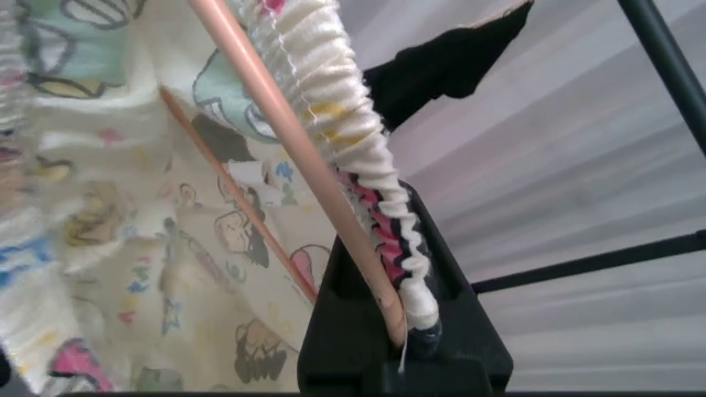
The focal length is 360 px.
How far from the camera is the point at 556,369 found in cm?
117.3

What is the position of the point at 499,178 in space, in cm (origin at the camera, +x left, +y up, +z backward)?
(-47.3, 6.1, -111.4)

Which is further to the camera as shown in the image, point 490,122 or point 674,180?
point 490,122

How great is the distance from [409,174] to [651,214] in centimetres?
71.8

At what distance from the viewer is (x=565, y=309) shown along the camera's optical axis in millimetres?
1107

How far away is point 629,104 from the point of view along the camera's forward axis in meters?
0.851

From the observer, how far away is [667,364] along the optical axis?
96.1 centimetres

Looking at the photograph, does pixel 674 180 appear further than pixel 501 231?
No

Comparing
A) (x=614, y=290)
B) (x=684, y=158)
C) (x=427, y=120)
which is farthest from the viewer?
(x=427, y=120)

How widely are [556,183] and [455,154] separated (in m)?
0.319

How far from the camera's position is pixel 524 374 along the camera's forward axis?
1257mm

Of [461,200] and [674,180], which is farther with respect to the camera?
[461,200]

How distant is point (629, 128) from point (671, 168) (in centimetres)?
13.1

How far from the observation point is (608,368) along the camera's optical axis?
1.063m

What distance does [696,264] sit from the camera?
857 millimetres

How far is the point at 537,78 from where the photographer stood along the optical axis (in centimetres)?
95.9

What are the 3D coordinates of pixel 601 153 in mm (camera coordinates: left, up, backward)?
(-662, 114, -916)

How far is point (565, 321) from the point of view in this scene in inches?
44.09

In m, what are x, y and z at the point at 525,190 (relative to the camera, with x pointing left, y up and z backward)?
(-0.537, 0.022, -1.072)

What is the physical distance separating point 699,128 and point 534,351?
102.7 centimetres

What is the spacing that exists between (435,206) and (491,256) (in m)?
0.256

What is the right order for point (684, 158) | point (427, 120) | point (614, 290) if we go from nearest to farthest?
point (684, 158) → point (614, 290) → point (427, 120)

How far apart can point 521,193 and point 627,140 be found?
0.298 m
